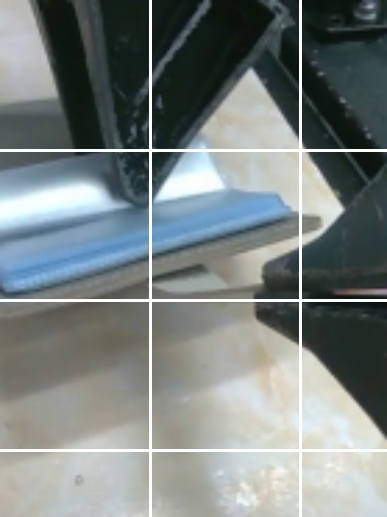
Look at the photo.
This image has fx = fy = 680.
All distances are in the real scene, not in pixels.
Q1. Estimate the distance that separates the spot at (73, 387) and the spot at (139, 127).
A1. 3 in.

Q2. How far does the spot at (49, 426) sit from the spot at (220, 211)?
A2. 3 in.

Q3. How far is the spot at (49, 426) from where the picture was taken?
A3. 8 in.

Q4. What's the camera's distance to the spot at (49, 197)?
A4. 9 in.

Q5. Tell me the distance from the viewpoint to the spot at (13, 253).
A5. 8 in.

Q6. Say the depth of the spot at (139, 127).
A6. 9 in.

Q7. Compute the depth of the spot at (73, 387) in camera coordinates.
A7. 9 in.

